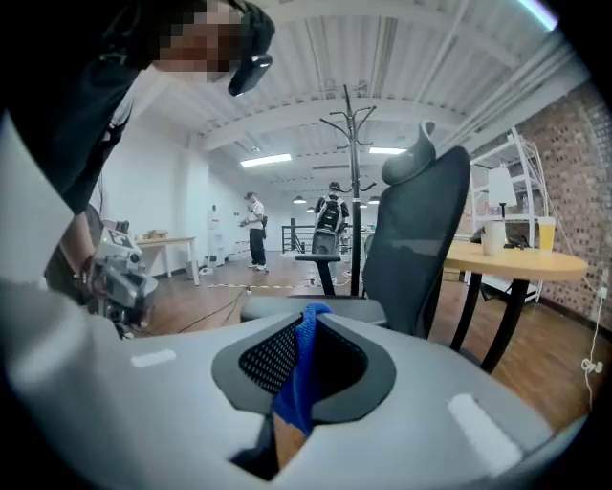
Query: Seen from the camera, which is farther off, point 397,158 or point 432,171?
Result: point 397,158
Query: Seen from the camera, which is farther off, point 333,213 or point 274,285?
Result: point 274,285
Query: Seen from the camera, which is farther off, point 329,281 or point 434,273?
Result: point 329,281
Query: Would you say point 322,268 sits under 190 cm away from the camera?
Result: yes
Query: What's the length of the vector from point 322,268 to point 432,171, in centimeters?
Result: 66.2
Query: Estimate the real-world distance between point 333,213 and point 274,285. Report lengths in centimeters.
Result: 129.4
